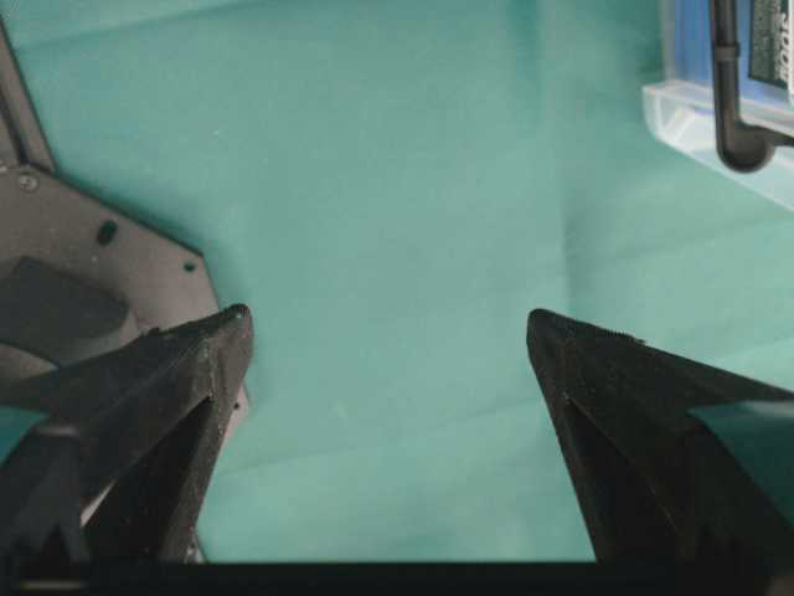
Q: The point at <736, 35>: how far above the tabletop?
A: around 9.8 centimetres
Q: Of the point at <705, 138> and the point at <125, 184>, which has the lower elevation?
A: the point at <125, 184>
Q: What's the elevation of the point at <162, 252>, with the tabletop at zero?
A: around 1.7 centimetres
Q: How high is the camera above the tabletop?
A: around 37.8 centimetres
